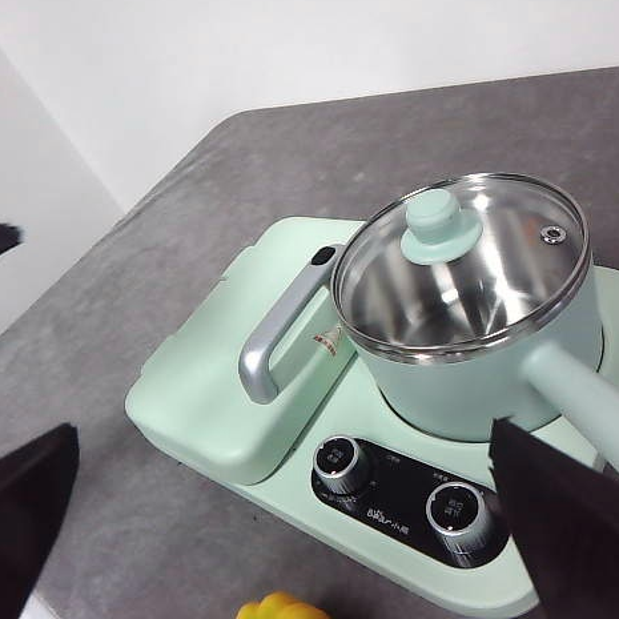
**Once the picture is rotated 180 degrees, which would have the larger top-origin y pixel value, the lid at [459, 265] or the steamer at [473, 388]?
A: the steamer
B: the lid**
B

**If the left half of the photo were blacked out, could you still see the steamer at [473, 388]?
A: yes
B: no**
A

